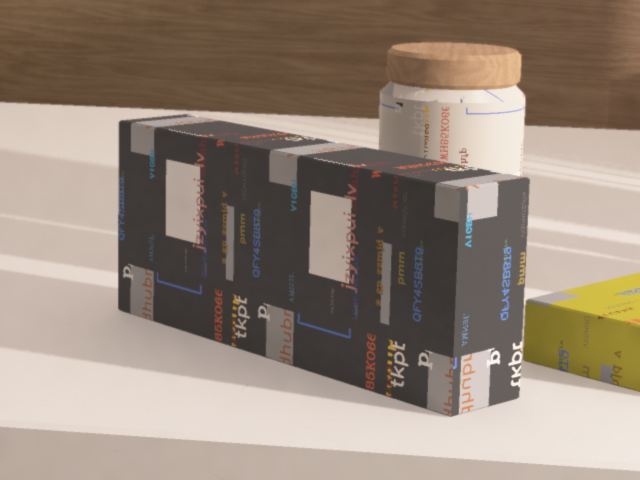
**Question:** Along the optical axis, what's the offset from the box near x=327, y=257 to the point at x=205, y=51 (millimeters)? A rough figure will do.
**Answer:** 3150 mm

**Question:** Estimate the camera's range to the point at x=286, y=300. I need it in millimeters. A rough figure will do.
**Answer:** 730 mm

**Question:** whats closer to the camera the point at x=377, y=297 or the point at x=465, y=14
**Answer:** the point at x=377, y=297

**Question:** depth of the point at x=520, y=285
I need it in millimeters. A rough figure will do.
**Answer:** 685 mm

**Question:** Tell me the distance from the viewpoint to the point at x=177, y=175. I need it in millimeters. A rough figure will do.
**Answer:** 771 mm

